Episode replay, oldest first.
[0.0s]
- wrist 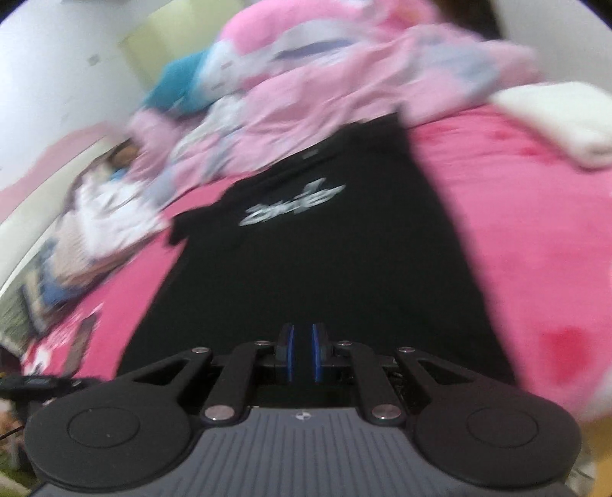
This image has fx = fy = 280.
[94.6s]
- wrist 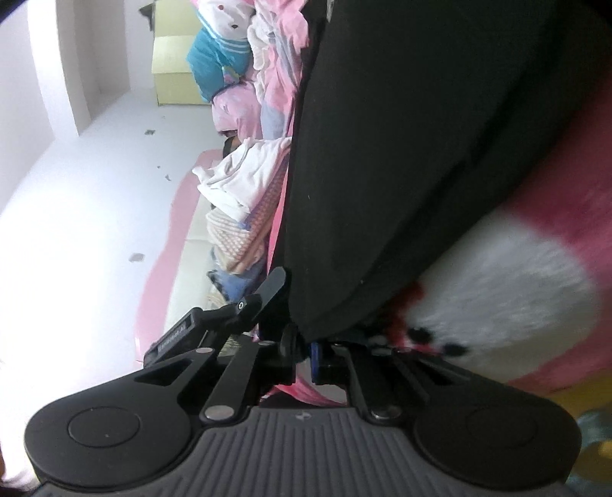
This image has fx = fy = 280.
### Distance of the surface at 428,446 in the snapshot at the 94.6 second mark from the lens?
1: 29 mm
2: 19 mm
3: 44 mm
3

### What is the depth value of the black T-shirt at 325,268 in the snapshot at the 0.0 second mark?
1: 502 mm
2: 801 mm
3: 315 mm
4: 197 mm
3

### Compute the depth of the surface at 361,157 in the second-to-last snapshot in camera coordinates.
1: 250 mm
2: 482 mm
2

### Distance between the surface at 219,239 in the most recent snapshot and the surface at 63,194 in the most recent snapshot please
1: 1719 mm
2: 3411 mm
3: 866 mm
1

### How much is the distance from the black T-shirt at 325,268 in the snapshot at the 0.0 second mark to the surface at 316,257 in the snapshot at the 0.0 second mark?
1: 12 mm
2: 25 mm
2

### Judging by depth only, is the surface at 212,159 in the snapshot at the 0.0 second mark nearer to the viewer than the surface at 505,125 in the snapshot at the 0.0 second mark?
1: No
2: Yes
1

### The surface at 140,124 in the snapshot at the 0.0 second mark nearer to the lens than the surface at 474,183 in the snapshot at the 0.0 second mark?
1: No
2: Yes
1

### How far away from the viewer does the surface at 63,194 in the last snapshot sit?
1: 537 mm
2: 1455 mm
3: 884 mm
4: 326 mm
2

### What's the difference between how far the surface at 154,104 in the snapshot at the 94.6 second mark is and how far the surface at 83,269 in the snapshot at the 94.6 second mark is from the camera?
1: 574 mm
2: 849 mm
2

